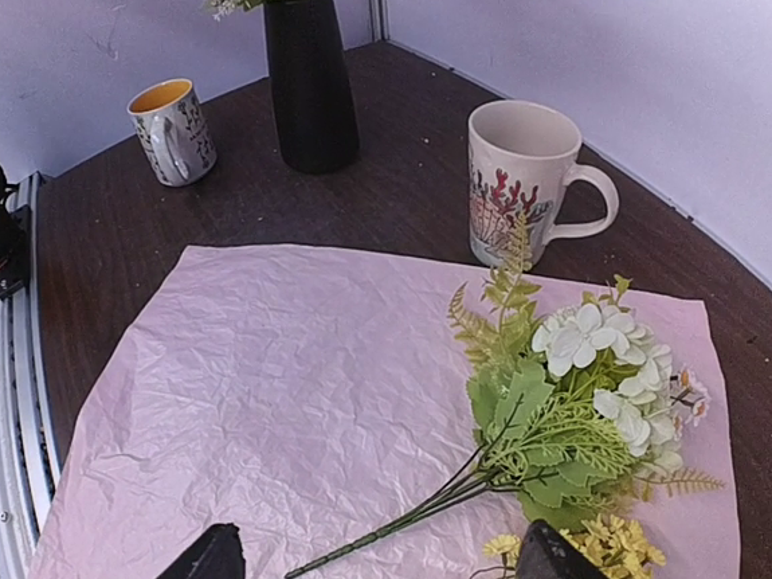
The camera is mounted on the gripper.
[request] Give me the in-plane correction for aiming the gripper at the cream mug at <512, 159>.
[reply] Move 101 mm right and 60 mm up.
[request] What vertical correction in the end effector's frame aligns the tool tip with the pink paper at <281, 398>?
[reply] Go 121 mm down.
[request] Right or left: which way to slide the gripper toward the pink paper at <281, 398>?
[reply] Left, no doubt.
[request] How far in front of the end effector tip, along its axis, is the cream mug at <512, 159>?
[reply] The cream mug at <512, 159>: 265 mm.
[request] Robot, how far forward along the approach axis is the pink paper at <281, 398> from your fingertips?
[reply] Still 229 mm.
